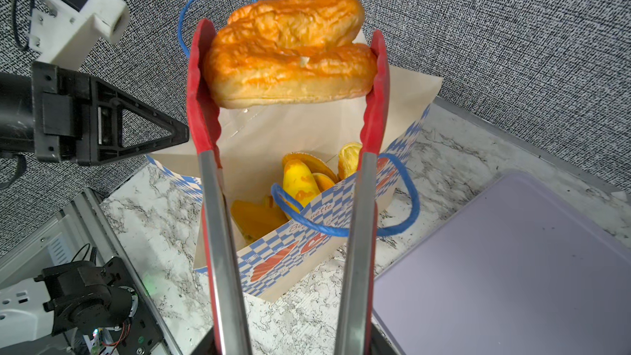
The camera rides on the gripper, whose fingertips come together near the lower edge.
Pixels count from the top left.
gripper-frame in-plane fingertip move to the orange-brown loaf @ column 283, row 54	left: 6mm and up: 94mm
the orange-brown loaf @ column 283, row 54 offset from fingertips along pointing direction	66mm
